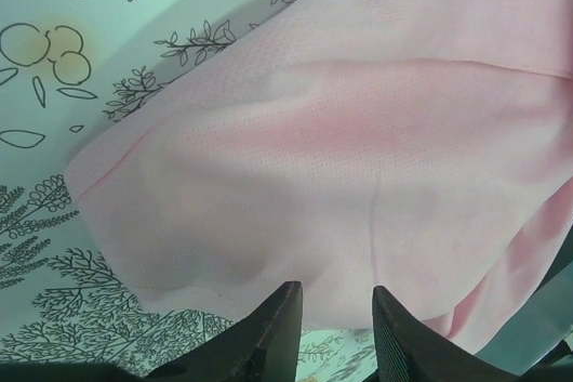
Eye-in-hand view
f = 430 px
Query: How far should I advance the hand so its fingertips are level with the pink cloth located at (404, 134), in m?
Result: 0.052
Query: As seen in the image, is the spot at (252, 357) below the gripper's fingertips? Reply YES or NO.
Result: YES
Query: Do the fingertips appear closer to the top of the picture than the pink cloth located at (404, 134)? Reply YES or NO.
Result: NO
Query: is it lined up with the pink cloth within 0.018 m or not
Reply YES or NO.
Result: NO
